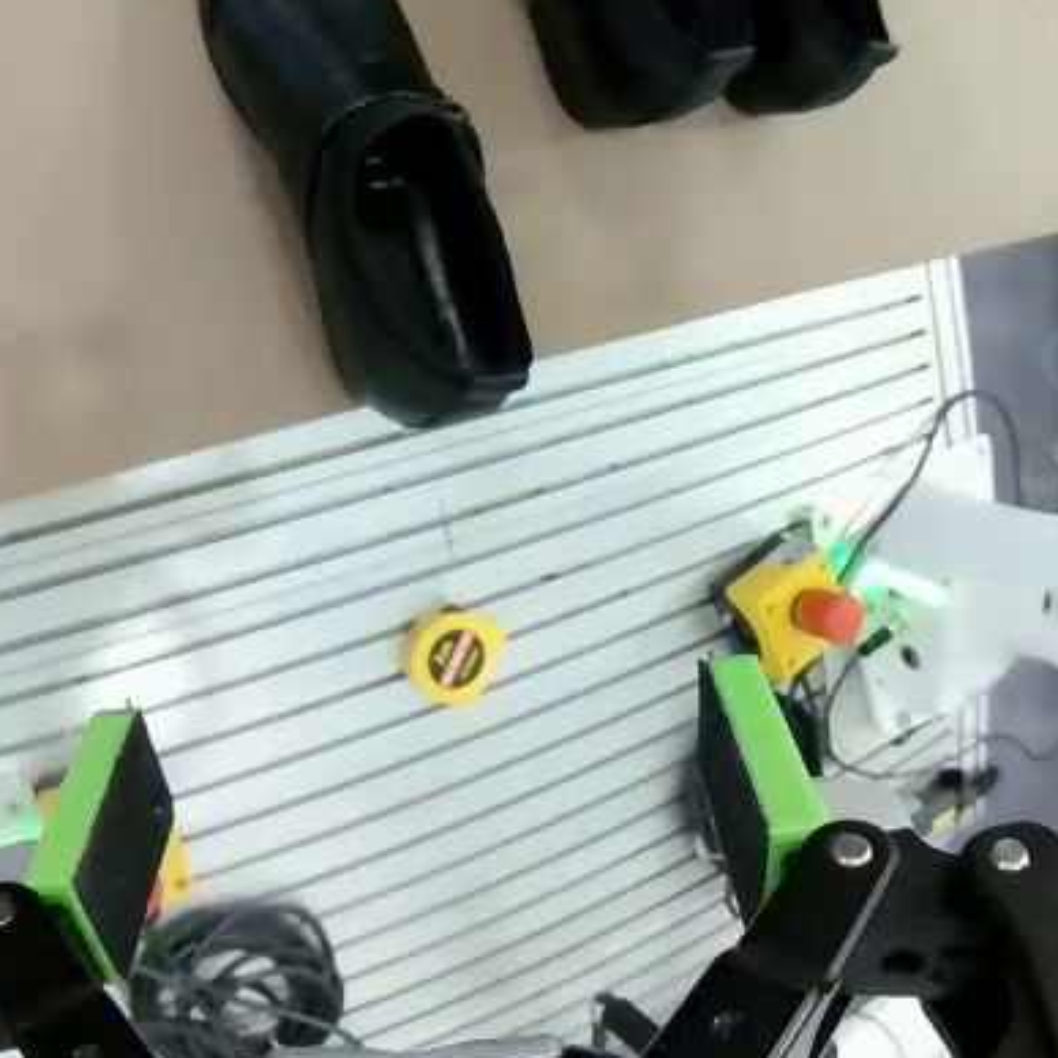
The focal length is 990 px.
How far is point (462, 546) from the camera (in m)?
0.646
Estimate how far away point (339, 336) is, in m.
0.420
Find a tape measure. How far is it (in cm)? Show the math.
Location: (454, 650)
Edges: (436, 699), (466, 611)
Span in pixels = √((466 - 436)² + (699 - 611)²) = 93 px
Physical span ≈ 6.1 cm
Depth = focal length · physical span / span in pixels = 990 · 6.1 / 93 = 64.9 cm
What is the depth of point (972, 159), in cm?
65.3
